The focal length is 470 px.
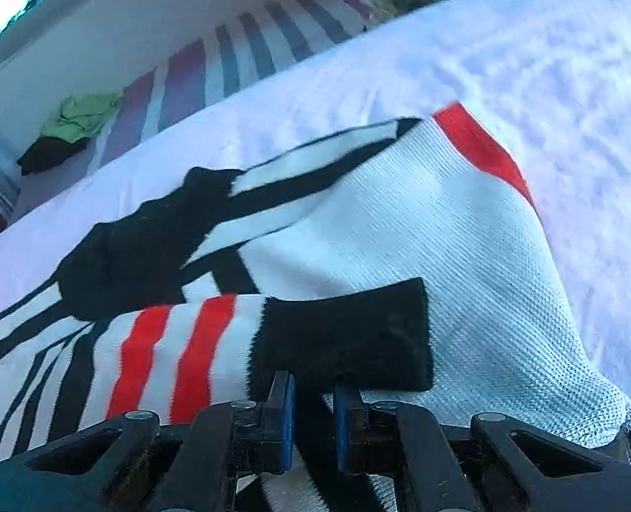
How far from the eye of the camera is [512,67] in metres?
0.287

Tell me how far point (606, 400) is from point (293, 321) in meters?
0.123

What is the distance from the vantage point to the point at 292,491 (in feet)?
0.498

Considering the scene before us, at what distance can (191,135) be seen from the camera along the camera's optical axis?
40.3 cm

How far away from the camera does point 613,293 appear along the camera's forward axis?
0.166 meters

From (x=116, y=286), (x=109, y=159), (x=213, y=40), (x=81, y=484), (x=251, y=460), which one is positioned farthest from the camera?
(x=213, y=40)

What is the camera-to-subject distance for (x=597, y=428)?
0.412 feet

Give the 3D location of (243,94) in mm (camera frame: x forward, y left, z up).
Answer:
(418, 66, 150)

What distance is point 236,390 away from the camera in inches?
7.07

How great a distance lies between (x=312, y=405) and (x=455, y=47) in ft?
0.972

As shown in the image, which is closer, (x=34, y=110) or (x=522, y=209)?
(x=522, y=209)

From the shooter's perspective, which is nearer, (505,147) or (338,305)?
(338,305)

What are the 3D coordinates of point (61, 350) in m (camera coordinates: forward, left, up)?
(0.251, 0.152, -0.056)

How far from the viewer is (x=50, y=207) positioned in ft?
1.486

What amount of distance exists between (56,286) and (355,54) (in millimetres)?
314

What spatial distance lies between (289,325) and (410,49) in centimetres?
27.6

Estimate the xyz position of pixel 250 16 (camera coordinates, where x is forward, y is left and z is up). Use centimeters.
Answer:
(152.4, 22.8, 85.3)

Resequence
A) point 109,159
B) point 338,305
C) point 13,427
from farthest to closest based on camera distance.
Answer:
point 109,159 → point 13,427 → point 338,305

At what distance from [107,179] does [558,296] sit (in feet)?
1.330

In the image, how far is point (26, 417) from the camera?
0.220 meters

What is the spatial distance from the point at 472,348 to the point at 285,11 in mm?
1516

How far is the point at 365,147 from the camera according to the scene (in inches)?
10.68

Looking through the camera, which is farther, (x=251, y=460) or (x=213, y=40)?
(x=213, y=40)
